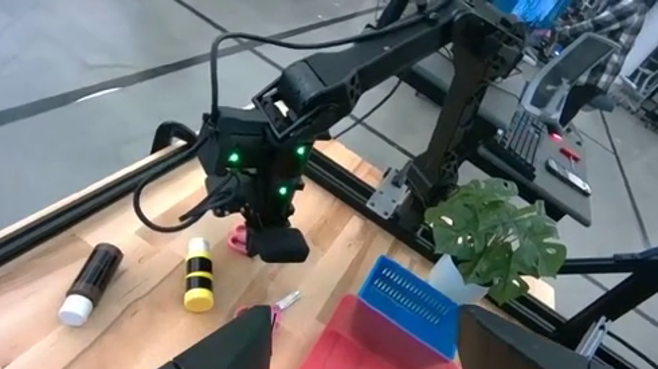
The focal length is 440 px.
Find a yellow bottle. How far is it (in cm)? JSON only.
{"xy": [199, 274], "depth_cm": 53.6}
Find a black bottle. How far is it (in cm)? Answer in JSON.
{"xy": [90, 283], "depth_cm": 46.7}
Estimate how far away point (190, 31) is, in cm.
299.4
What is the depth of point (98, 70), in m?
2.27
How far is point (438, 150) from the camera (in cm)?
68.6
